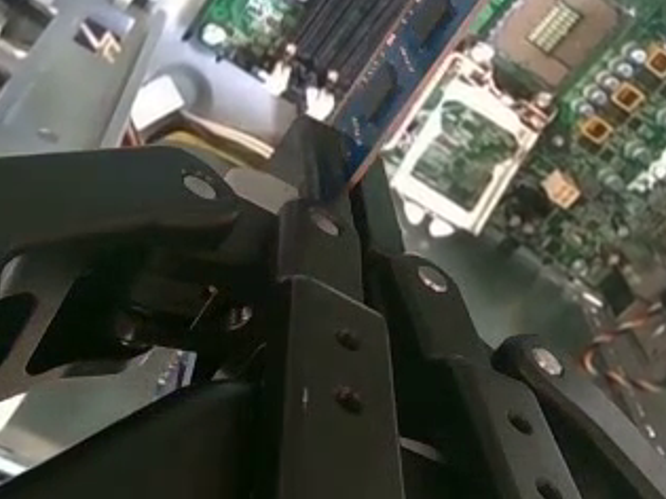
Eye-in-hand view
Distance from the surface at (127, 267) to the surface at (83, 193)? Tell me briefly.
Around 0.4 inches, point to point.

is the surface at (127, 267) closer than 6 inches to the camera
Return a boolean.
True

How far is the surface at (635, 159) located from the surface at (618, 206)? Answer in a sentence.
The distance is about 1.0 inches.

Are the camera and the surface at (569, 286) less than 39 inches apart? Return a boolean.
True

What distance separates the surface at (618, 206) from the camera? Tell me briefly.
Close to 15.1 inches.

Give me the range from the camera to the surface at (635, 159). Answer in a sentence.
The camera is 14.5 inches from the surface at (635, 159).

